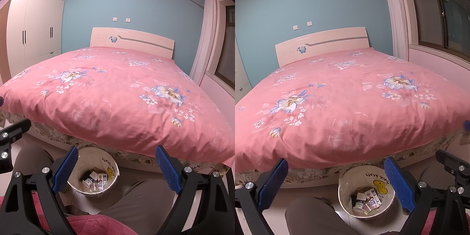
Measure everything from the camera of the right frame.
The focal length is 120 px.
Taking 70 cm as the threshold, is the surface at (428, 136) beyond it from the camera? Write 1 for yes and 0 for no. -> 0
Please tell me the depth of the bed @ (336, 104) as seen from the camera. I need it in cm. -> It's roughly 49.9 cm from the lens.
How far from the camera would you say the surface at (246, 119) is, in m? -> I'd estimate 0.499 m.
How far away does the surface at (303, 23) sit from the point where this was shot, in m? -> Estimated at 1.690 m.
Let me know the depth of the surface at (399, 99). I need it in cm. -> Maybe 48.3 cm.
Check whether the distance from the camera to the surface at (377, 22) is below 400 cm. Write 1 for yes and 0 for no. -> 1
